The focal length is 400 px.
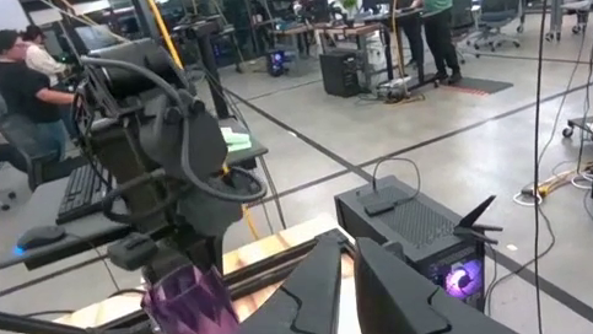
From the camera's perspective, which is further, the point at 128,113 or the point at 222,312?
the point at 222,312

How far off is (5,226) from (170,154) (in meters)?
4.318

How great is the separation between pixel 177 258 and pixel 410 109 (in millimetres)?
4302

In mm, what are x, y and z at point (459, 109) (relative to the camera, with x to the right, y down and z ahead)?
(1713, -597, 4136)

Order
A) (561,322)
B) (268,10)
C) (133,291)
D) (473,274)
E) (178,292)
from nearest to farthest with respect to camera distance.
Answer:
(178,292) → (133,291) → (473,274) → (561,322) → (268,10)

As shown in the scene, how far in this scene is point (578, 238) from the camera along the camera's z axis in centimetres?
197.0

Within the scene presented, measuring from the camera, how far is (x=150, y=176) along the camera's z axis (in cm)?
41.8

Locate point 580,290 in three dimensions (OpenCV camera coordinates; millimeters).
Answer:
(1251, 543, 1669)

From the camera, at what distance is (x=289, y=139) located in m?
4.324

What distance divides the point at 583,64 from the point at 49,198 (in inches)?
204.94

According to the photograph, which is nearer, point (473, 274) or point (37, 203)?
point (473, 274)

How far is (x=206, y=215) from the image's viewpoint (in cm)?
40.6

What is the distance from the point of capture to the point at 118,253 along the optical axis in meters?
0.395

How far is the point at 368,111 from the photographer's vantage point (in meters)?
4.705

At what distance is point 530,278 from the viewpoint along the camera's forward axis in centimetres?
179.5

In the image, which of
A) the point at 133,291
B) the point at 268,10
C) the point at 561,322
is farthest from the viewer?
the point at 268,10

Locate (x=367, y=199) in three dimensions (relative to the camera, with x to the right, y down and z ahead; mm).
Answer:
(258, 118, 1431)

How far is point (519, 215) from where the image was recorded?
2277 mm

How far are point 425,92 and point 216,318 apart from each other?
16.130ft

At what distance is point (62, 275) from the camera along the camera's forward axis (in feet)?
9.175

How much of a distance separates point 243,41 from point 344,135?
2.735 m

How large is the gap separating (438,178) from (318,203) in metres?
0.908

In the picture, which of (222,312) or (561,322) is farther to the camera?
(561,322)
